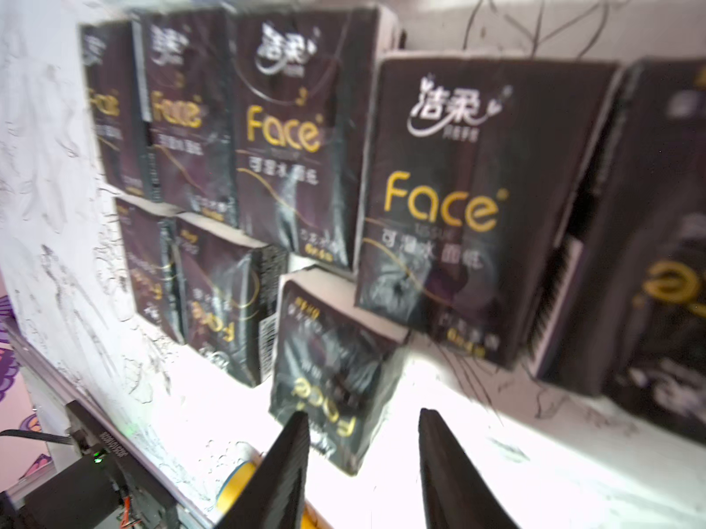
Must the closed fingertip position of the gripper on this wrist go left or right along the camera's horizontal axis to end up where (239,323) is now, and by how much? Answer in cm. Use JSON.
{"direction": "left", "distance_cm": 4.9}

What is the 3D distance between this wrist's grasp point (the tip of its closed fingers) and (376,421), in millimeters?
8

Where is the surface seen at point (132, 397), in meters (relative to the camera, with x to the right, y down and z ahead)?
(-0.200, 0.112, 0.279)

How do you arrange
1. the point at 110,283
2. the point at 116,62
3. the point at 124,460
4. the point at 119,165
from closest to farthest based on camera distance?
the point at 116,62 < the point at 119,165 < the point at 110,283 < the point at 124,460

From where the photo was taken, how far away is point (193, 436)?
0.764 ft

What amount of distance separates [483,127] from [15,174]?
395 mm

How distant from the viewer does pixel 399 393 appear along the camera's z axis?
0.119 meters

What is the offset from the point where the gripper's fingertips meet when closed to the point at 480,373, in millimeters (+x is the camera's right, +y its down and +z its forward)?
(39, -15, 3)

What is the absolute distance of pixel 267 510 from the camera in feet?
0.202

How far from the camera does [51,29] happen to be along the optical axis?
0.179 metres

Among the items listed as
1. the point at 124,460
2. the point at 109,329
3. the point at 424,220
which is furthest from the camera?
the point at 124,460

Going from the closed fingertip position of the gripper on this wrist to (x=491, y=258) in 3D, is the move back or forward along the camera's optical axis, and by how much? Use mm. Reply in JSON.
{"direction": "back", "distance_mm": 31}

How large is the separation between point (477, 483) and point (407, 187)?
0.064 meters

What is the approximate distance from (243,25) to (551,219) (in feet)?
0.296

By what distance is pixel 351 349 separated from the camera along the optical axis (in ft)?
0.301

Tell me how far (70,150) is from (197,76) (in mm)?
184

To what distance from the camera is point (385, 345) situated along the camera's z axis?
87 millimetres

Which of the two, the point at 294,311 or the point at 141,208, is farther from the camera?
the point at 141,208

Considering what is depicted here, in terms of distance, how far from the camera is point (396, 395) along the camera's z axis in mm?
120

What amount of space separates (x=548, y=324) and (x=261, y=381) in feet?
0.384

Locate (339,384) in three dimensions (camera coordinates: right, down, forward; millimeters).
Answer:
(-4, 36, 96)

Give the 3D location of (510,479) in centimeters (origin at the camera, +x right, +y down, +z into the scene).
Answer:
(5.6, 7.1, 10.4)

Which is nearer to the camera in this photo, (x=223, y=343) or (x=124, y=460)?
(x=223, y=343)

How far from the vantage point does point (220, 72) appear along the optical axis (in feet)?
0.294

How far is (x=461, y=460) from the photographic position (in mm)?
72

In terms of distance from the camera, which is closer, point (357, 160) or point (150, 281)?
point (357, 160)
